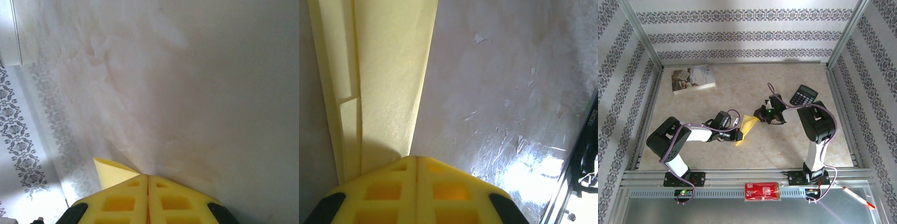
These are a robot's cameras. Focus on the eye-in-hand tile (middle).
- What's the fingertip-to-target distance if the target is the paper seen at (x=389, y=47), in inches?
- 2.0 inches
